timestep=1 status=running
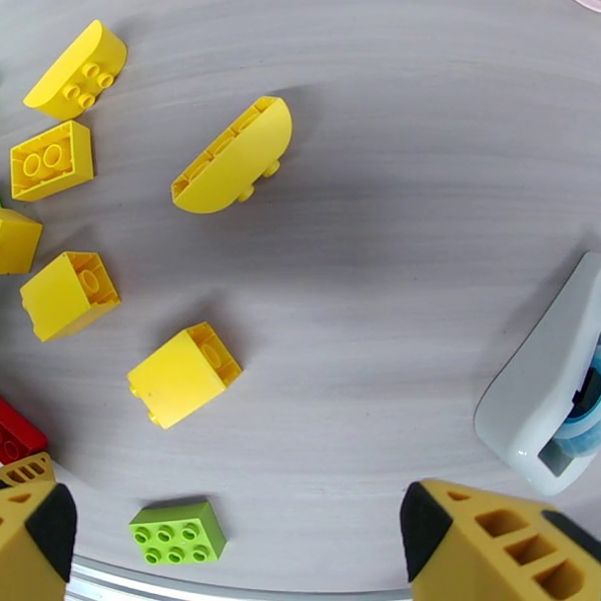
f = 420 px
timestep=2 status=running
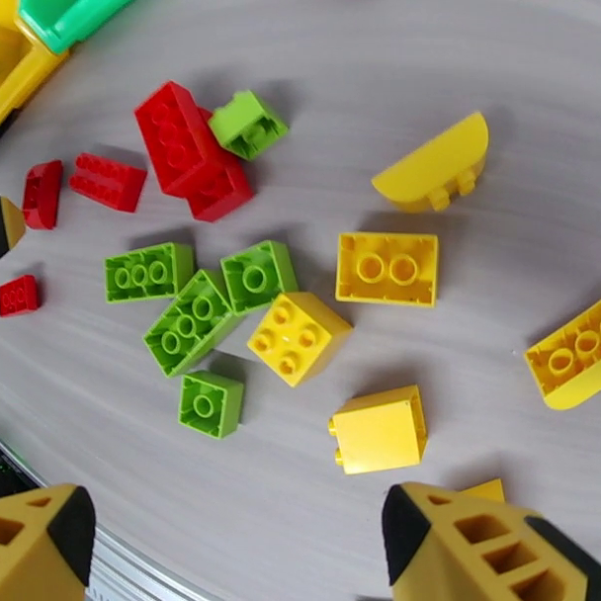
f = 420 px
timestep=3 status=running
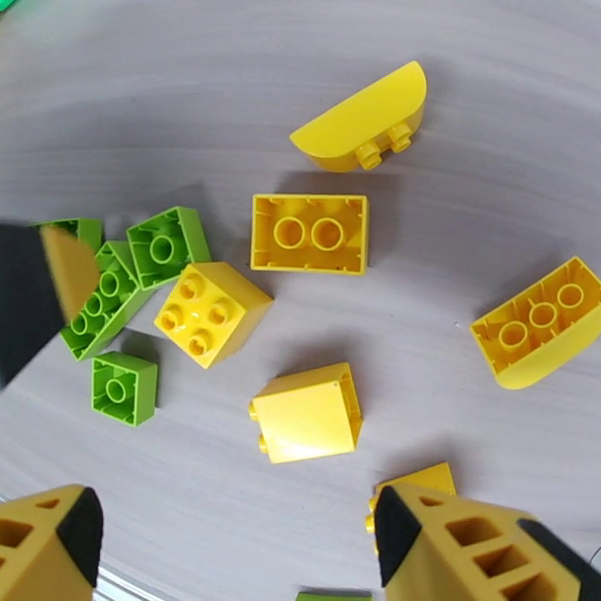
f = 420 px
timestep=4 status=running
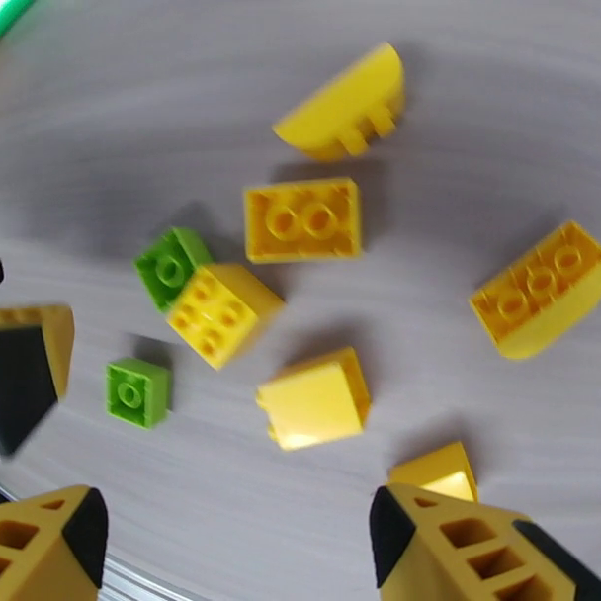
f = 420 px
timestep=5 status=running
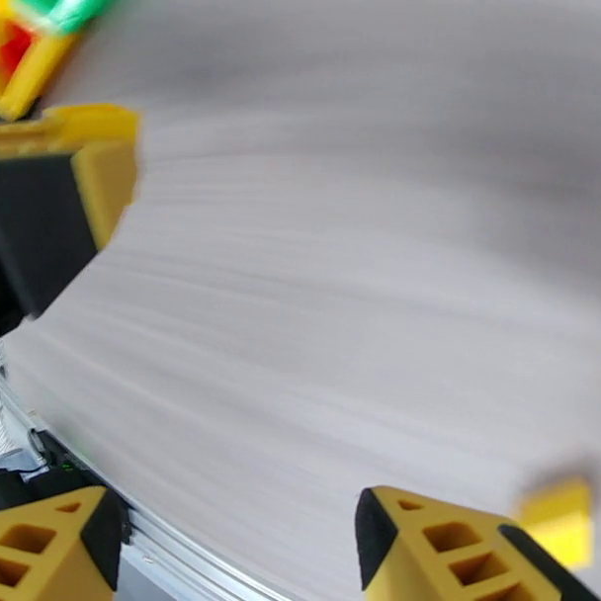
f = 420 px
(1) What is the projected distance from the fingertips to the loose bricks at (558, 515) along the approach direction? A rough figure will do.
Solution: 7 mm
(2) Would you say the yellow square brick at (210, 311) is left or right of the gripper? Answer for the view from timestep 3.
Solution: left
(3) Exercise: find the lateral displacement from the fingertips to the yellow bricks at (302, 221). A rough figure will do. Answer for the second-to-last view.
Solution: 21 mm to the right
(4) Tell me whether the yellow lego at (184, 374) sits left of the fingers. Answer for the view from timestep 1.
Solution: yes
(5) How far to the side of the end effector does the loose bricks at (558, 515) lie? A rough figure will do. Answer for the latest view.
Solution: 133 mm to the right
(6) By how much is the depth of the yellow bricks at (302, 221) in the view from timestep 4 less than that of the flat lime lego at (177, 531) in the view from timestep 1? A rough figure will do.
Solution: 28 mm
